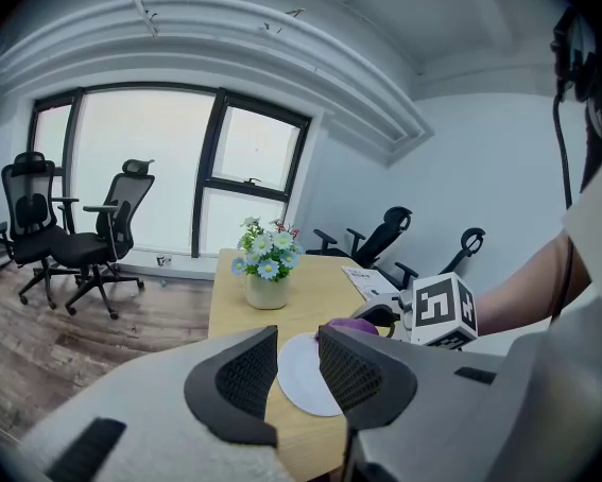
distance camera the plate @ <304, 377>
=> ~0.20 m
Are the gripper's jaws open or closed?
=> Open
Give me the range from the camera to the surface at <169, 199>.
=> ~1.31 m
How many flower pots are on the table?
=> There is one flower pot on the table.
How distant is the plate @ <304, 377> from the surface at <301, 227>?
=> ~1.44 m
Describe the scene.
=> A gripper reaches over a light wooden table in a room with pale walls, large windows and black office chairs. On the table are a pot of blue and white flowers, a white plate and a printed sheet. A person's arm comes in from the right, near a cube with black and white markers and a purple object by the plate.
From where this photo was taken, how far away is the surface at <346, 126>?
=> ~1.42 m
